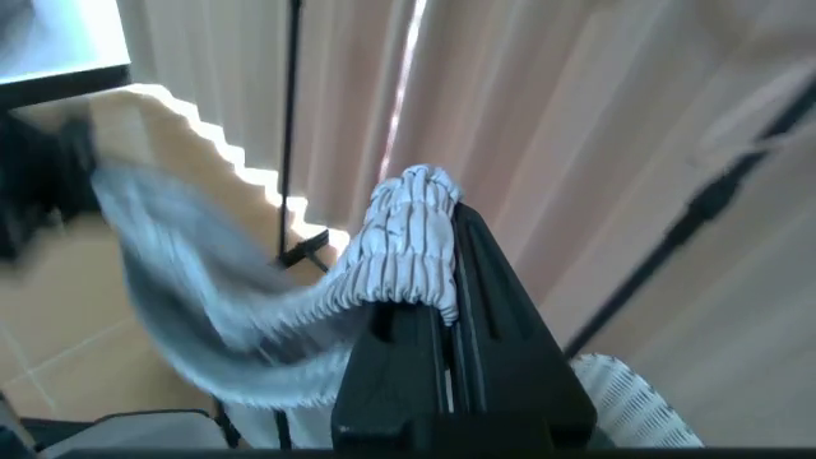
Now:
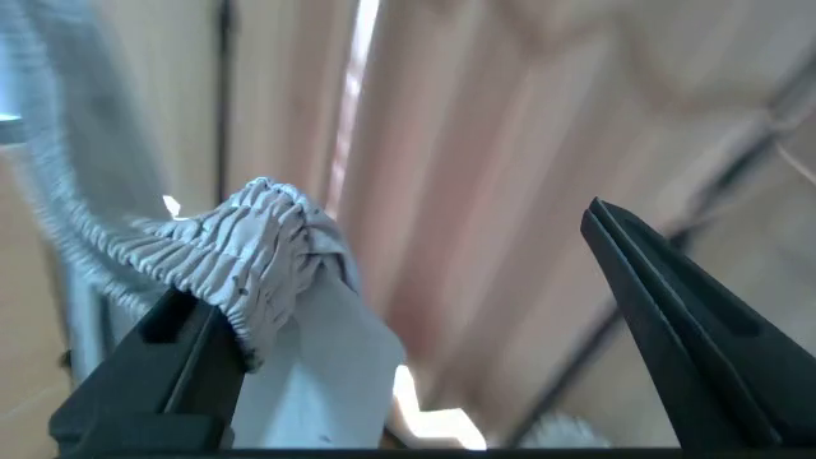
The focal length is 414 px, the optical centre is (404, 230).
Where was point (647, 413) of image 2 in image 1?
[686, 358]
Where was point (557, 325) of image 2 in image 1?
[603, 272]
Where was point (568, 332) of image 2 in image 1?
[613, 278]
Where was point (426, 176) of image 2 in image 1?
[481, 125]
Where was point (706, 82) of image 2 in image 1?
[779, 24]
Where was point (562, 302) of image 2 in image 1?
[609, 249]
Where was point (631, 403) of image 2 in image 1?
[671, 347]
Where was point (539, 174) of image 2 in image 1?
[595, 122]
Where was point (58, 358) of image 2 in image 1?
hidden
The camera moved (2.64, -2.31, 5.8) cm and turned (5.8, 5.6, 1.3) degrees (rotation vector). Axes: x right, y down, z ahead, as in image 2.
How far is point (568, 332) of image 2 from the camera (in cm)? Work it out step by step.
Same point in image 1: (613, 278)
Lens distortion: small
Corrected for the turn = (613, 278) rotated by (-5.8, -5.6, -1.3) degrees = (569, 314)
Parallax in y = 314 - 332 = -18 px
Pixels from centre = 314 - 230 = 84 px
Depth = (focal length · move down - pixels from centre · move ahead) / parallax = (414 · (-2.31) - 84 · 5.8) / (-18) = (-956.34 - 487.2) / (-18) = -1443.54 / (-18) = 80.2 cm
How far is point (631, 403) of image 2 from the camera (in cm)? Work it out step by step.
Same point in image 1: (671, 347)
Lens distortion: small
Corrected for the turn = (671, 347) rotated by (-5.8, -5.6, -1.3) degrees = (627, 380)
Parallax in y = 380 - 403 = -23 px
Pixels from centre = 380 - 230 = 150 px
Depth = (focal length · move down - pixels from centre · move ahead) / parallax = (414 · (-2.31) - 150 · 5.8) / (-23) = (-956.34 - 870) / (-23) = -1826.34 / (-23) = 79.4 cm
